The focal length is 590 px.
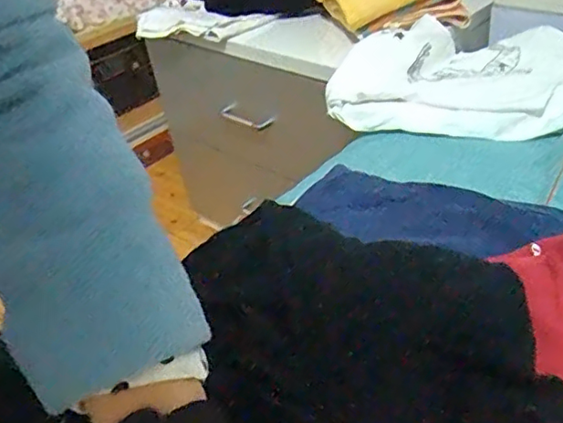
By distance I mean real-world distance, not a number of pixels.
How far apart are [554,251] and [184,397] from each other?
0.828ft

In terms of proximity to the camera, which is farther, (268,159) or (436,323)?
(268,159)

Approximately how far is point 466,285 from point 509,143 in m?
0.360

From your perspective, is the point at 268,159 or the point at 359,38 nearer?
the point at 359,38

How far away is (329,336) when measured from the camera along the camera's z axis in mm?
335

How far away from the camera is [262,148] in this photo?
3.592 feet

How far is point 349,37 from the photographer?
2.911ft

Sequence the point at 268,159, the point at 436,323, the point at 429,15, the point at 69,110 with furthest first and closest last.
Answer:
the point at 268,159
the point at 429,15
the point at 436,323
the point at 69,110

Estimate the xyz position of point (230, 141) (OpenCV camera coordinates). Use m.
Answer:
(-0.095, -0.133, 1.134)

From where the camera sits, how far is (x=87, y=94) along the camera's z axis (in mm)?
261

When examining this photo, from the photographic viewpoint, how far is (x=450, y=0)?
0.879 meters

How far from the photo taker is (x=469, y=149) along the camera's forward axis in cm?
65.7

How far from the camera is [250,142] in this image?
1.106 metres

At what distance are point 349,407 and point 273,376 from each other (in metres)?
0.045

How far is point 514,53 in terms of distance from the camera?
0.802 metres

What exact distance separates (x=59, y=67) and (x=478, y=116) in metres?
0.541

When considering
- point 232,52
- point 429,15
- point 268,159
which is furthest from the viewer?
point 268,159

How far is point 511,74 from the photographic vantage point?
74.6 centimetres

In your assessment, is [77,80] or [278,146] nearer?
[77,80]

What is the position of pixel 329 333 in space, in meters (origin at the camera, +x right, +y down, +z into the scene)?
(0.028, 0.069, 0.336)

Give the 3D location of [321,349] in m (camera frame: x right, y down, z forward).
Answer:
(0.023, 0.077, 0.327)

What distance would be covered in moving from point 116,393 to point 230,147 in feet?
3.074

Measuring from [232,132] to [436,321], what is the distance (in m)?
0.847
